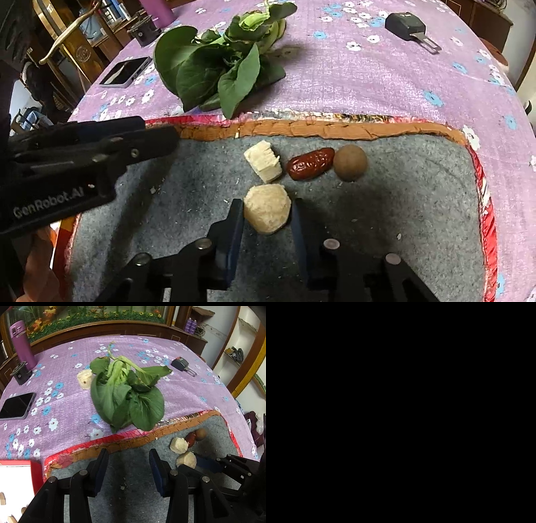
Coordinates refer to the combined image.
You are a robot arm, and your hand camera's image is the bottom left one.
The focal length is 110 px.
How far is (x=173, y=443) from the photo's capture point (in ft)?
0.492

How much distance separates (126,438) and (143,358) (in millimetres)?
266

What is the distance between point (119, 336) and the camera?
1.305 feet

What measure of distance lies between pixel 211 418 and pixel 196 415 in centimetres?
4.3

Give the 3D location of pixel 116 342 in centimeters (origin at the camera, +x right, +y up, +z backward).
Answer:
(-6.2, 28.1, -36.7)

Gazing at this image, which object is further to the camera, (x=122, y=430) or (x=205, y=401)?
(x=205, y=401)

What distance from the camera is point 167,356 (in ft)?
1.120

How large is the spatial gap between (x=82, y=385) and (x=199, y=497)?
0.818 feet

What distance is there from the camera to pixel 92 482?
66 millimetres

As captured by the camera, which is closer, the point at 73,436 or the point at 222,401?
the point at 73,436

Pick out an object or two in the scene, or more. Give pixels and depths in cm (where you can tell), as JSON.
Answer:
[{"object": "phone", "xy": [17, 406]}, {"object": "red-rimmed white box", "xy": [9, 479]}, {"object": "purple bottle", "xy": [22, 344]}, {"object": "cut pale cylinder", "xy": [84, 380], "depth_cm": 20.2}, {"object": "purple floral cloth", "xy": [184, 394], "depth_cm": 24.3}]

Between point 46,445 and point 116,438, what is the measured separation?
125mm

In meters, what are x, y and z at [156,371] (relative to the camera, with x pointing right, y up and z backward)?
(0.039, 0.068, -0.167)

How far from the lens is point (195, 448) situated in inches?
6.54

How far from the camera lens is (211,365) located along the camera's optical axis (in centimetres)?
103.6

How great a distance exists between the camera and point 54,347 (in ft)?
1.127

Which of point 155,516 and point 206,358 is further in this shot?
point 206,358

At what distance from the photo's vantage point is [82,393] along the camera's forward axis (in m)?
0.209
